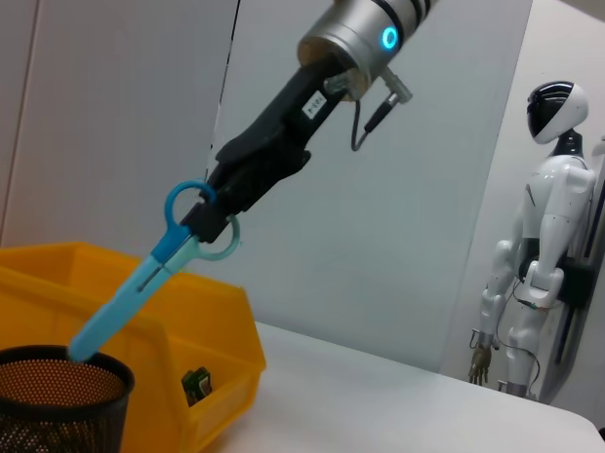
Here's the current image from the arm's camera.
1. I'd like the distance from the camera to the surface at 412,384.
74.2 cm from the camera.
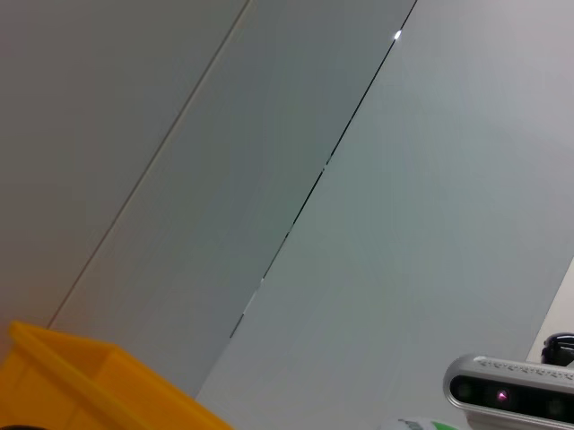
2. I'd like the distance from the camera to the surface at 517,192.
83.0 cm from the camera.
